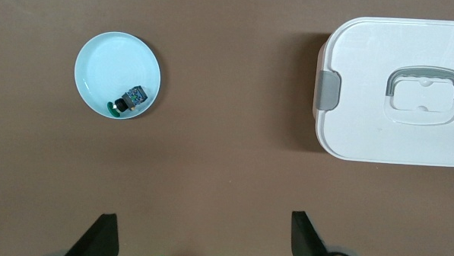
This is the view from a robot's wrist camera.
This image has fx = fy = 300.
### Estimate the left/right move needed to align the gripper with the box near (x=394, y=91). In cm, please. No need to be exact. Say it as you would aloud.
twenty-eight centimetres right

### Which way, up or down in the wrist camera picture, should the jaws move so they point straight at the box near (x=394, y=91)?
up

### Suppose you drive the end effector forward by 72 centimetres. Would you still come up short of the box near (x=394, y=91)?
no

